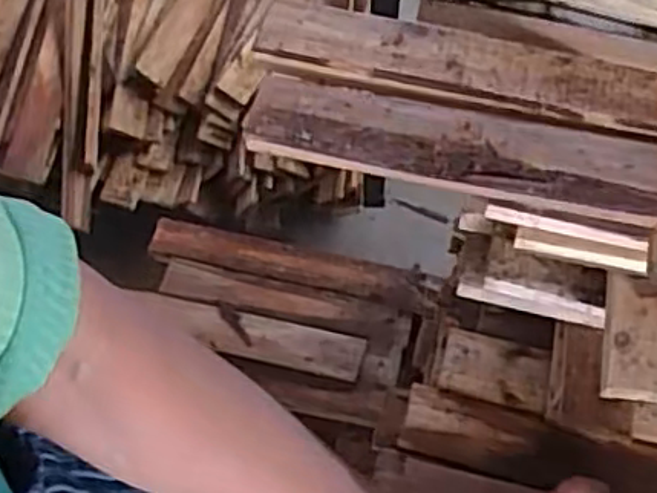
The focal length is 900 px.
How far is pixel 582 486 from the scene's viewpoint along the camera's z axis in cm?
48.1

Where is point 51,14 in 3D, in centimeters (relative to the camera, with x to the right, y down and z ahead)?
(-59.1, -49.5, 192.0)

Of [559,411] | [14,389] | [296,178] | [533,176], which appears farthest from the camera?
[296,178]

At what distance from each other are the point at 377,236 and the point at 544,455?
167.1 centimetres

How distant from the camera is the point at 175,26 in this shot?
202.5cm

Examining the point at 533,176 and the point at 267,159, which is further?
the point at 267,159

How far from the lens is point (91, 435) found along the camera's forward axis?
415 mm

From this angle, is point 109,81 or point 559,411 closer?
point 559,411

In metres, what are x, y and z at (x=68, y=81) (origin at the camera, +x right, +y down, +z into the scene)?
(-0.551, -0.348, 1.904)

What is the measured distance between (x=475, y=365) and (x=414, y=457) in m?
0.07

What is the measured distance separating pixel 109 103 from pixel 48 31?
201 mm

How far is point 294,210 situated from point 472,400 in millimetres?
1639

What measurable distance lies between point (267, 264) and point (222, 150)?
437mm

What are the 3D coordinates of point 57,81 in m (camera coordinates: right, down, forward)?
(-0.575, -0.349, 1.910)

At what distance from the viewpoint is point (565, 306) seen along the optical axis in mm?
529

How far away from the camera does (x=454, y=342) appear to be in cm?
57.7

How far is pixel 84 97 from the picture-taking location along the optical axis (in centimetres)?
187.5

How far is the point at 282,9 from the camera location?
492mm

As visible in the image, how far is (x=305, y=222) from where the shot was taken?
2215 mm

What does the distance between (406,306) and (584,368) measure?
985 millimetres

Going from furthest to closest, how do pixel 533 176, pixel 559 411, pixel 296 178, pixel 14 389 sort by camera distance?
pixel 296 178
pixel 559 411
pixel 533 176
pixel 14 389

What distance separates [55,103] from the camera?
189.8 centimetres

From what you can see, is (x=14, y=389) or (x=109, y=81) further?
(x=109, y=81)
